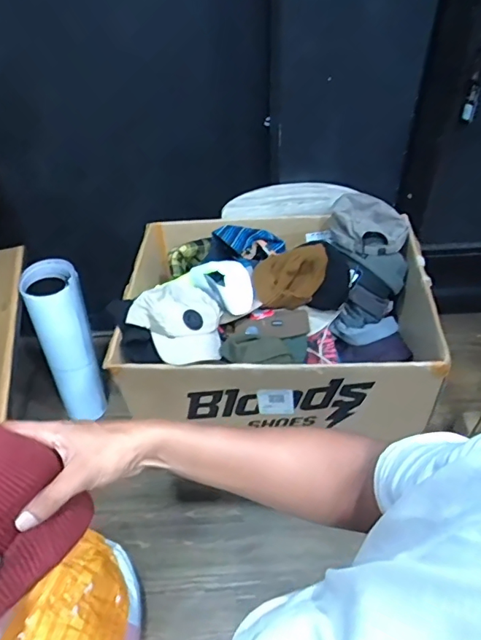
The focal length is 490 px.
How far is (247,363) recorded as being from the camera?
1005mm

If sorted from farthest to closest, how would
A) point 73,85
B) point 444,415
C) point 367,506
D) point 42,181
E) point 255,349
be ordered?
1. point 444,415
2. point 42,181
3. point 73,85
4. point 255,349
5. point 367,506

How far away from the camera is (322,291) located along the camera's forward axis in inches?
46.14

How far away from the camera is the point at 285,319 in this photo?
1144mm

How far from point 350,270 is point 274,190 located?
1.008ft

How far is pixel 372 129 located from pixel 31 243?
3.851 ft

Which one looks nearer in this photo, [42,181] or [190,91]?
[190,91]

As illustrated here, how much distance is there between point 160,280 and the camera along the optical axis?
4.458 feet

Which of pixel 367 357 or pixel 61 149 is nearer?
pixel 367 357

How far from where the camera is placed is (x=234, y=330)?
1143 millimetres

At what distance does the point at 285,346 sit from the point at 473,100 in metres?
0.80

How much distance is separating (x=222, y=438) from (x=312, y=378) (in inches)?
21.42

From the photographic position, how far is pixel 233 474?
498 millimetres

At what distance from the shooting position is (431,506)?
0.36 metres

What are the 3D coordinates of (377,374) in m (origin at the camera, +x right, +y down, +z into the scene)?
(0.274, 0.108, 0.997)

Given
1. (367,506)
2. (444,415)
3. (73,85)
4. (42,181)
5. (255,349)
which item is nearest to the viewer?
(367,506)

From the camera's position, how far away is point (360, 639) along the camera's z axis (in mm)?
325

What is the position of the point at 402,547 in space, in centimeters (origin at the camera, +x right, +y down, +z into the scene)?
(12.2, 17.1, 38.2)

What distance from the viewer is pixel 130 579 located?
4.342 feet

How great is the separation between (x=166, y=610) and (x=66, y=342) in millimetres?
810

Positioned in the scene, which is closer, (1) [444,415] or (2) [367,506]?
(2) [367,506]

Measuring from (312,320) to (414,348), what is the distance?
306 mm

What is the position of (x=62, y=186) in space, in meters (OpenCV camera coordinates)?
(-0.593, -0.444, 1.625)
